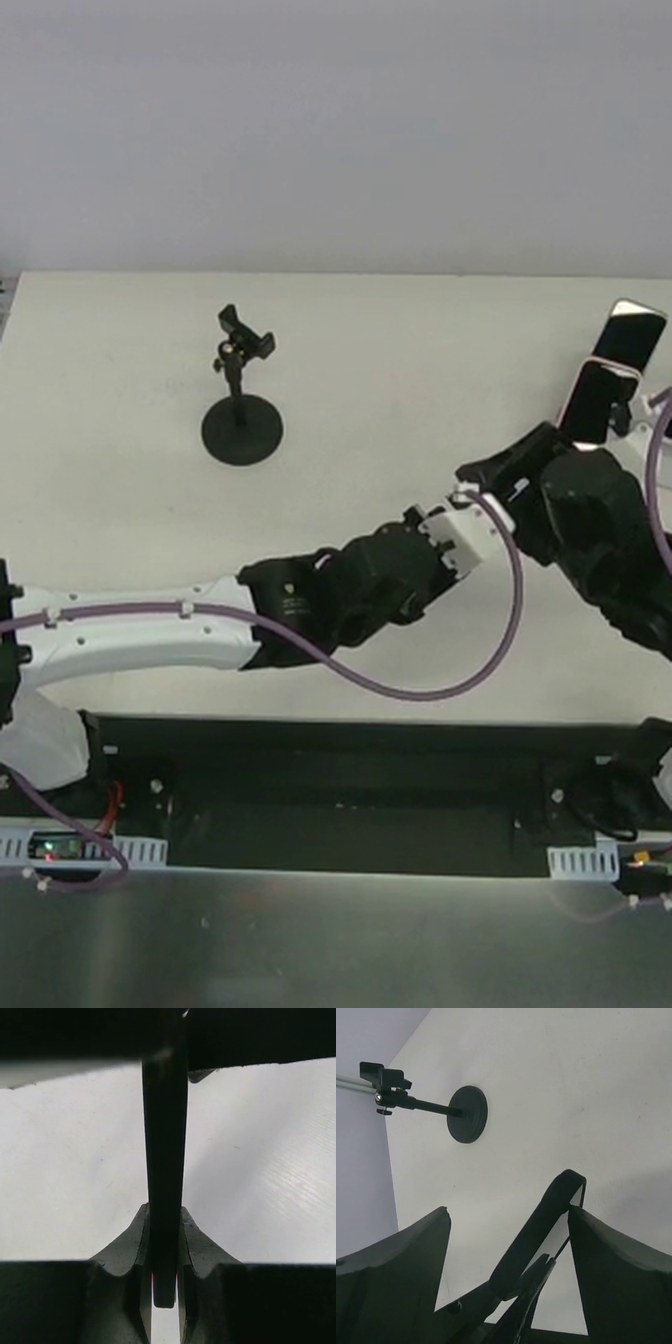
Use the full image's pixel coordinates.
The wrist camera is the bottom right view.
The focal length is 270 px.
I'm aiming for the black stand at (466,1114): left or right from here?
left
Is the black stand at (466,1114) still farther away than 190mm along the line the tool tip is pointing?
yes
